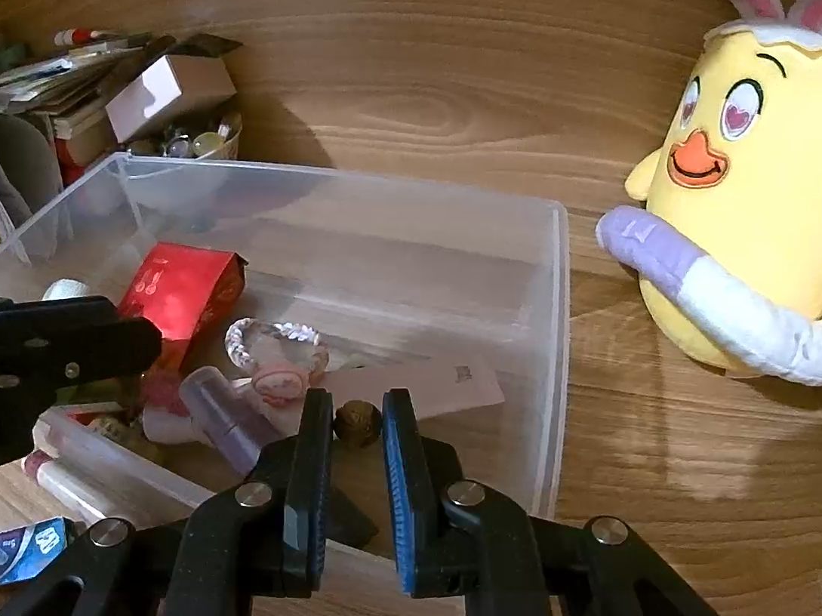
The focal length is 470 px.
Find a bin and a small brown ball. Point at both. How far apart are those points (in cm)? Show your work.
Bin: at (555, 347), depth ≈ 12.8 cm
Small brown ball: at (357, 421), depth ≈ 12.1 cm
Difference across the image ≈ 6.1 cm
Depth difference = 12.8 − 12.1 = 0.7 cm
Straight-line distance = √(difference across the image² + depth difference²) = √(6.1² + 0.7²) = 6.1 cm
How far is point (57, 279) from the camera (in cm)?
22.8
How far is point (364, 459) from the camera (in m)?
0.184
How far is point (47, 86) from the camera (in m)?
0.241
